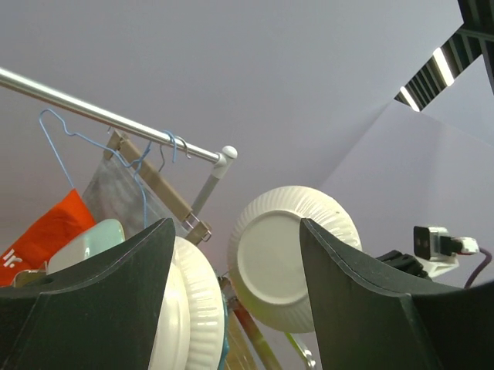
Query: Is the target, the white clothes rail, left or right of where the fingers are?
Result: left
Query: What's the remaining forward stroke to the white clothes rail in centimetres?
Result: 21.1
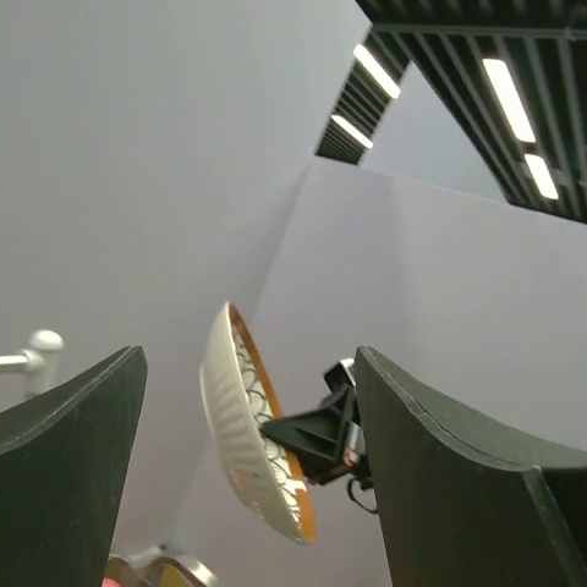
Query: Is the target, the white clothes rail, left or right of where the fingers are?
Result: left
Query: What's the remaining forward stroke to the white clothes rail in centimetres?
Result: 17.8
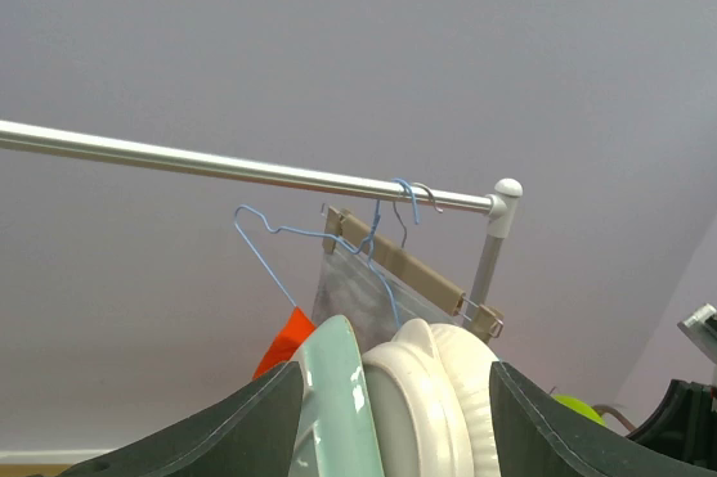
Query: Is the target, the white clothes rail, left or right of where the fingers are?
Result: left
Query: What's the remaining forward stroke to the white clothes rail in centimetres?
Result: 23.8
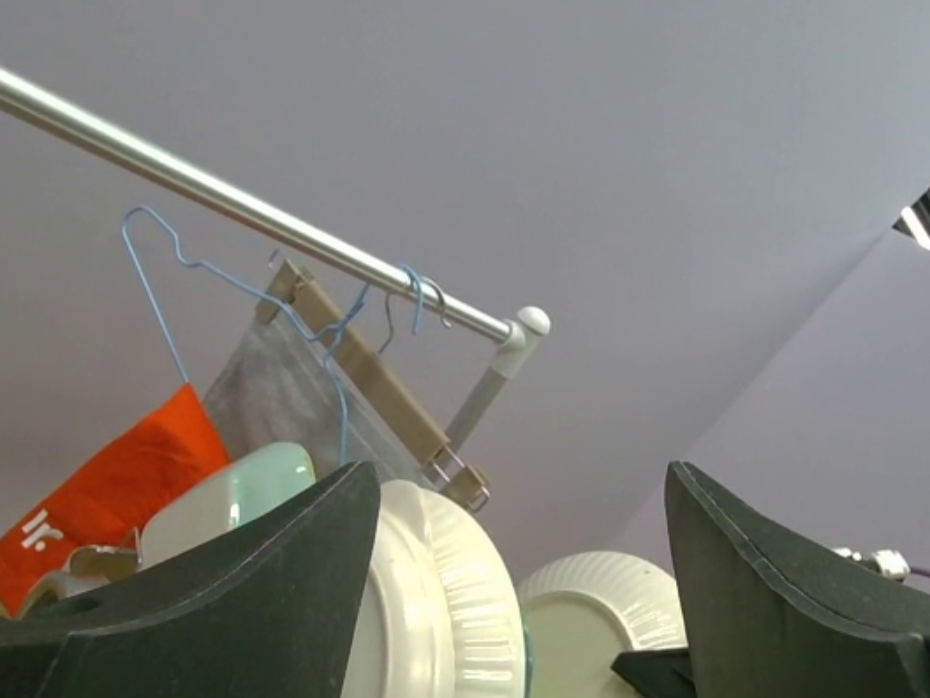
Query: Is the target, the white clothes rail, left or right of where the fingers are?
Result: left
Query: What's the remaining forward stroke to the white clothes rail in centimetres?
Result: 24.4
